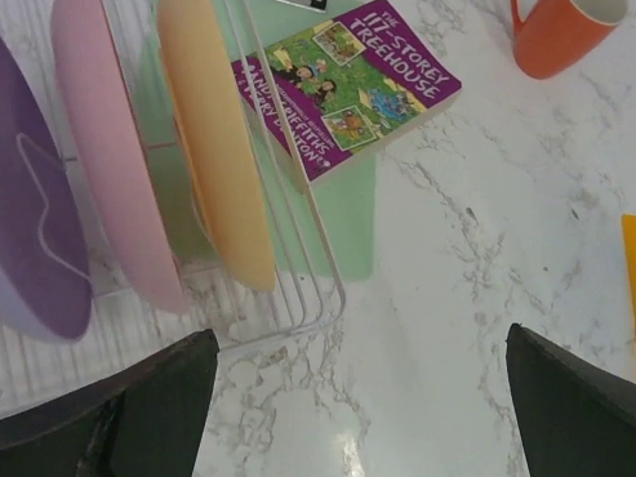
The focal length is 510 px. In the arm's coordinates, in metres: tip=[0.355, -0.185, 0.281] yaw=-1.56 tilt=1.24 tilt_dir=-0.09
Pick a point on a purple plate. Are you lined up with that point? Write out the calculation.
Purple plate: pixel (29, 289)
Spot straight below the gripper: (261, 415)
Offset right in the image: about -0.133 m
Offset up in the image: about 0.048 m
Image right, in the arm's axes = (cos(yaw), sin(yaw)) = (cos(-1.56), sin(-1.56)) = (0.011, -1.000)
Image up, in the arm's axes = (-sin(yaw), cos(yaw)) = (1.000, 0.011)
Move = offset right * image right + offset up * image up = -0.133 * (0.011, -1.000) + 0.048 * (1.000, 0.011) = (0.047, 0.134) m
Goal = tip + move = (0.355, -0.185) + (0.047, 0.134) = (0.402, -0.051) m
Length of the move = sqrt(0.047^2 + 0.134^2) = 0.142 m
Lined up (within 0.02 m)? 0.142 >= 0.02, so no
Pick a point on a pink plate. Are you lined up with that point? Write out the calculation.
Pink plate: pixel (89, 74)
Spot straight below the gripper: (261, 415)
Offset right in the image: about -0.103 m
Offset up in the image: about 0.120 m
Image right, in the arm's axes = (cos(yaw), sin(yaw)) = (cos(-1.56), sin(-1.56)) = (0.011, -1.000)
Image up, in the arm's axes = (-sin(yaw), cos(yaw)) = (1.000, 0.011)
Move = offset right * image right + offset up * image up = -0.103 * (0.011, -1.000) + 0.120 * (1.000, 0.011) = (0.119, 0.104) m
Goal = tip + move = (0.355, -0.185) + (0.119, 0.104) = (0.474, -0.081) m
Length of the move = sqrt(0.119^2 + 0.104^2) = 0.158 m
Lined up (within 0.02 m)? 0.158 >= 0.02, so no
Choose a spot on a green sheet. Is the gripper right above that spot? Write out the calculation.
Green sheet: pixel (345, 196)
Spot straight below the gripper: (261, 415)
Offset right in the image: about 0.061 m
Offset up in the image: about 0.194 m
Image right, in the arm's axes = (cos(yaw), sin(yaw)) = (cos(-1.56), sin(-1.56)) = (0.011, -1.000)
Image up, in the arm's axes = (-sin(yaw), cos(yaw)) = (1.000, 0.011)
Move = offset right * image right + offset up * image up = 0.061 * (0.011, -1.000) + 0.194 * (1.000, 0.011) = (0.195, -0.059) m
Goal = tip + move = (0.355, -0.185) + (0.195, -0.059) = (0.550, -0.244) m
Length of the move = sqrt(0.195^2 + (-0.059)^2) = 0.204 m
Lined up (within 0.02 m)? 0.204 >= 0.02, so no
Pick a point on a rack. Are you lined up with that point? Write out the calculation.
Rack: pixel (0, 373)
Spot straight below the gripper: (261, 415)
Offset right in the image: about -0.180 m
Offset up in the image: about 0.023 m
Image right, in the arm's axes = (cos(yaw), sin(yaw)) = (cos(-1.56), sin(-1.56)) = (0.011, -1.000)
Image up, in the arm's axes = (-sin(yaw), cos(yaw)) = (1.000, 0.011)
Move = offset right * image right + offset up * image up = -0.180 * (0.011, -1.000) + 0.023 * (1.000, 0.011) = (0.021, 0.180) m
Goal = tip + move = (0.355, -0.185) + (0.021, 0.180) = (0.376, -0.005) m
Length of the move = sqrt(0.021^2 + 0.180^2) = 0.181 m
Lined up (within 0.02 m)? 0.181 >= 0.02, so no
